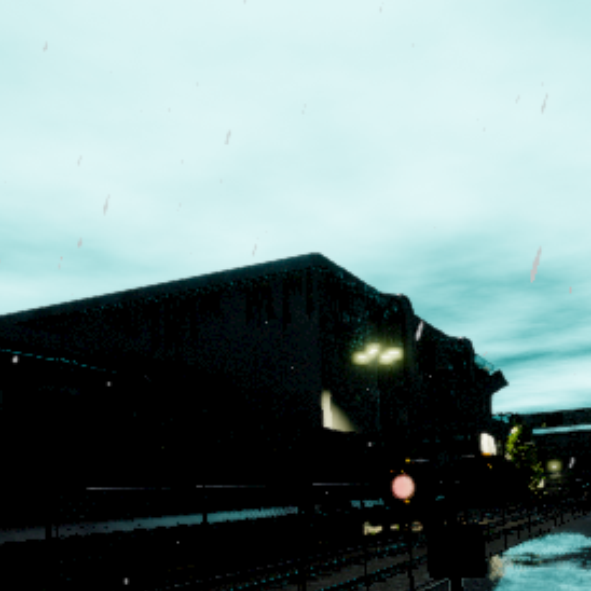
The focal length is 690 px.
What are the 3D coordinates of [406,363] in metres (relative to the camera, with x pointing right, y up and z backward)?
(8.18, -5.17, -48.87)

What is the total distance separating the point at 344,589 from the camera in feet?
40.7

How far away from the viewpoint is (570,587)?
12.9m

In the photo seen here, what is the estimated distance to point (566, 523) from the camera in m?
30.5

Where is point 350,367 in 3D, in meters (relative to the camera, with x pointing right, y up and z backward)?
(3.71, -4.88, -43.65)

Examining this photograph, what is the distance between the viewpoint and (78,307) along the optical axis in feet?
158

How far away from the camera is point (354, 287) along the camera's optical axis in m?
44.2

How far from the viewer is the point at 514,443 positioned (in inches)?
2752

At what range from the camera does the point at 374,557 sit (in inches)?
736

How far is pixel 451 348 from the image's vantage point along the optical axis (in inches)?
2454

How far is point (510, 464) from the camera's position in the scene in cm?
512

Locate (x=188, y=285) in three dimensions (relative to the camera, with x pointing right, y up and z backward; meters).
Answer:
(-5.97, 0.05, -44.09)
